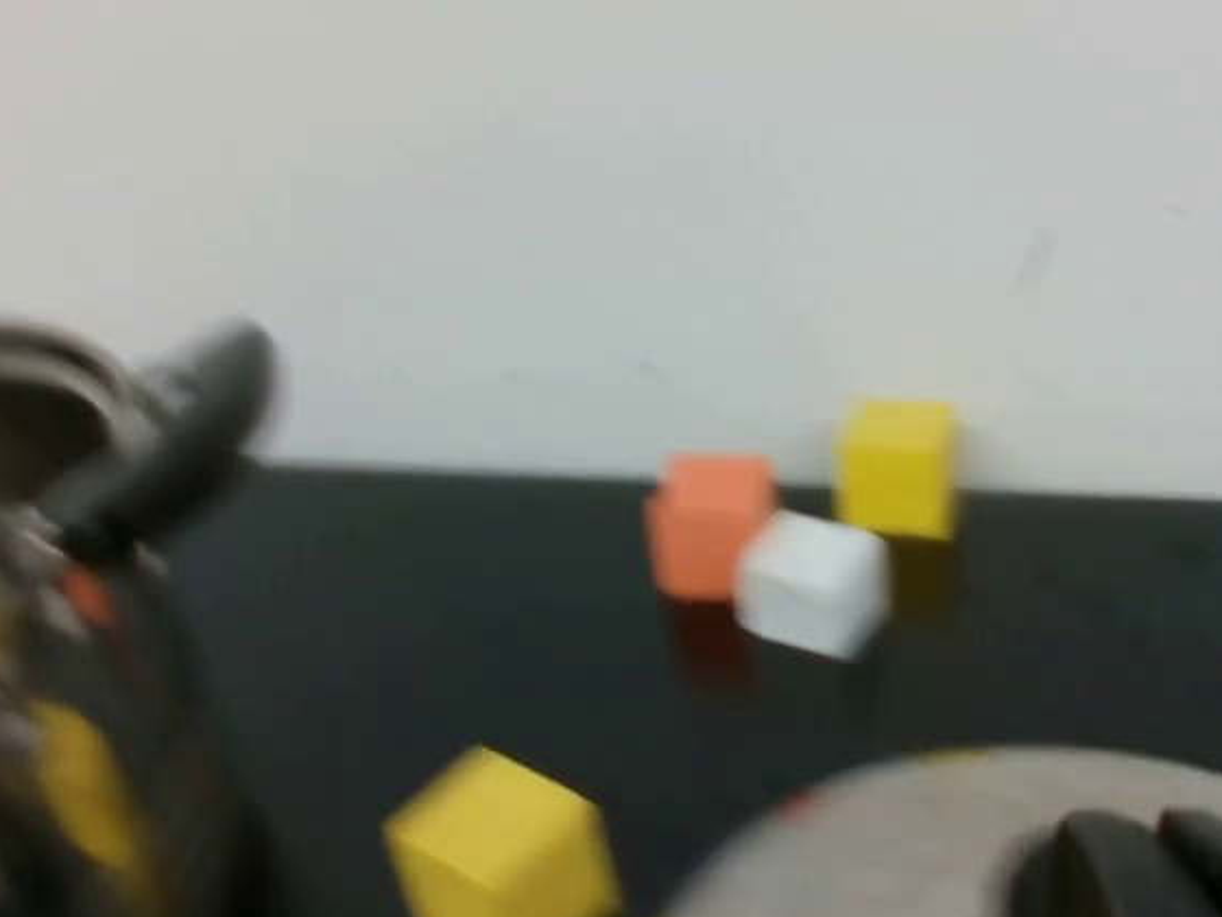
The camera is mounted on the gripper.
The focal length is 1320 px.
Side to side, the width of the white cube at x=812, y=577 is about 0.052 m.
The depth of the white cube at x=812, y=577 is 0.411 m.
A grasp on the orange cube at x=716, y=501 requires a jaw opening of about 0.040 m.
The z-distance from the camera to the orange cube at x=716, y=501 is 0.438 m.
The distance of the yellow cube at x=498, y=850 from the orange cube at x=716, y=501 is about 0.166 m.
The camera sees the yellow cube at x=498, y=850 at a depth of 0.310 m.
